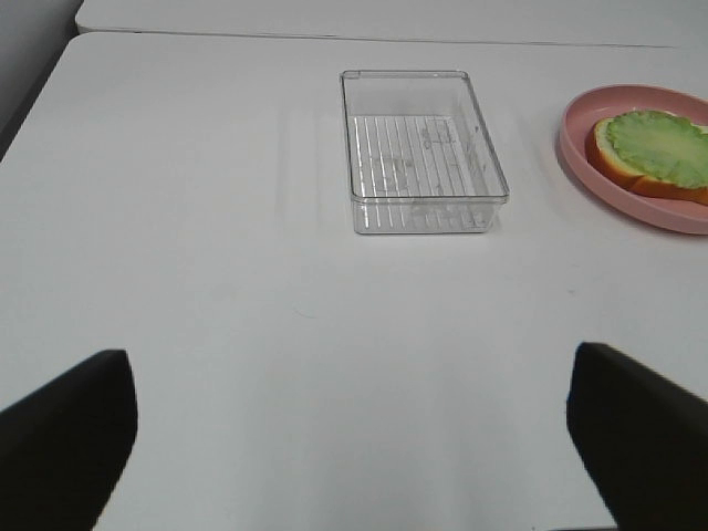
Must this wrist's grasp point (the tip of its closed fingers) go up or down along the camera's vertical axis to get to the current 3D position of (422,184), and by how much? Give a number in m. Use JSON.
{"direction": "up", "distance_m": 0.086}

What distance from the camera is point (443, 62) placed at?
0.662m

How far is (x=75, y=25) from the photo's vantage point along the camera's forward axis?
0.707 m

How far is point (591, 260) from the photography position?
467 mm

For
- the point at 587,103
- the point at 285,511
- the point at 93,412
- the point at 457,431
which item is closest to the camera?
the point at 93,412

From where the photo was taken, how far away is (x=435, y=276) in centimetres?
44.7

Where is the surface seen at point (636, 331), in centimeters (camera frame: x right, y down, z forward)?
(21.7, 6.9, 42.1)

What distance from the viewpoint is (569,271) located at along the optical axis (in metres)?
0.458

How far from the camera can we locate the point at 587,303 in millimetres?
436

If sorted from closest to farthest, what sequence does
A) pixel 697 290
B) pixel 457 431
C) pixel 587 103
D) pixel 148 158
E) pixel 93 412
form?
pixel 93 412 < pixel 457 431 < pixel 697 290 < pixel 148 158 < pixel 587 103

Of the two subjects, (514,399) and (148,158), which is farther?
(148,158)

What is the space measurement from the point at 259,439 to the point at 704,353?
1.084 ft

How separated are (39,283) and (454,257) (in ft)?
1.076

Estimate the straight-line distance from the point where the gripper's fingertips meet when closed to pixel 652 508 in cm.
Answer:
6.0

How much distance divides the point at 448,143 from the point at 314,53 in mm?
214

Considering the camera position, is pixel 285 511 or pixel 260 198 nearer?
pixel 285 511

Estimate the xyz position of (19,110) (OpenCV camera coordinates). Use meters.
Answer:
(-0.360, -0.142, 0.596)

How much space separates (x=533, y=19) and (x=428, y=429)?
0.607m

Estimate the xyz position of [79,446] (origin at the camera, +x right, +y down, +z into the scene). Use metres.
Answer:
(-0.048, 0.036, 0.098)

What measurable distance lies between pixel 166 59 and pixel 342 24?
8.90 inches

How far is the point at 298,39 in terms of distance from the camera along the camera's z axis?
2.233 ft

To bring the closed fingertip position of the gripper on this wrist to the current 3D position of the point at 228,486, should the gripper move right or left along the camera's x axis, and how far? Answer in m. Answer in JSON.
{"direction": "left", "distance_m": 0.074}

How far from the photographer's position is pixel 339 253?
0.456 metres

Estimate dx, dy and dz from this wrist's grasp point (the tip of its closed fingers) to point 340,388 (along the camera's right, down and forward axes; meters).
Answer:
(-0.008, 0.070, 0.256)

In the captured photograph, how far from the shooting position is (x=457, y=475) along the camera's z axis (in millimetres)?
343

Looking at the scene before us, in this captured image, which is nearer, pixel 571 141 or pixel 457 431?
pixel 457 431

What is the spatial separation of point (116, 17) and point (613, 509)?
0.753 metres
